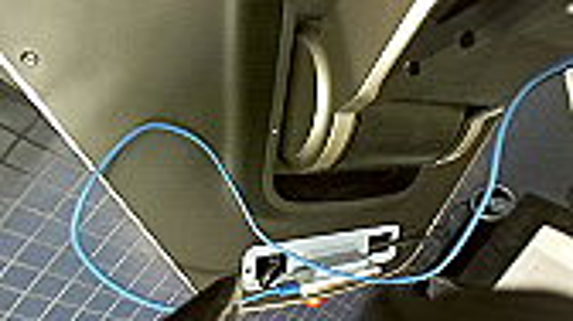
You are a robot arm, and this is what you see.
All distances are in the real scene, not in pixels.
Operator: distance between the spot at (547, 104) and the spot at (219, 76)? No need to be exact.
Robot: It comes to 1.28 m.
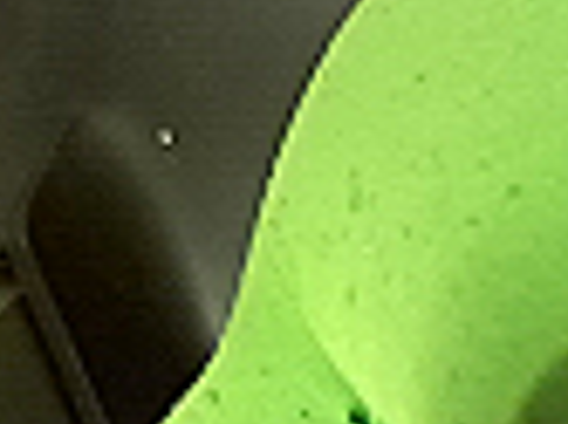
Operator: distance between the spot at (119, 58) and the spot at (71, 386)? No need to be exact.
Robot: It comes to 0.13 m.
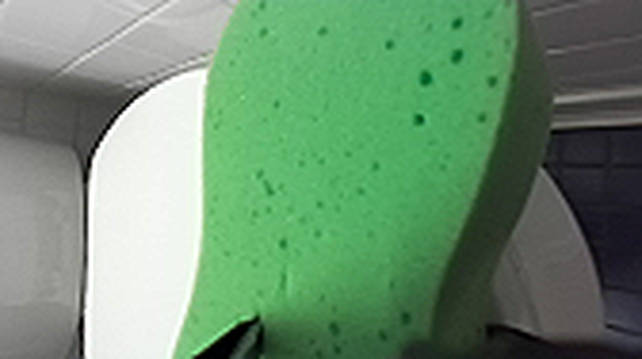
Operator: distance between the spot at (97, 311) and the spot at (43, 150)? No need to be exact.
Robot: It comes to 0.28 m.
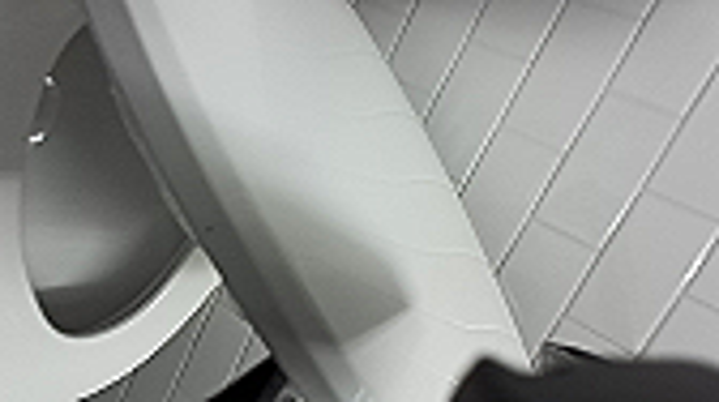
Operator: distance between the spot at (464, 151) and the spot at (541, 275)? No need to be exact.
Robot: It comes to 0.15 m.
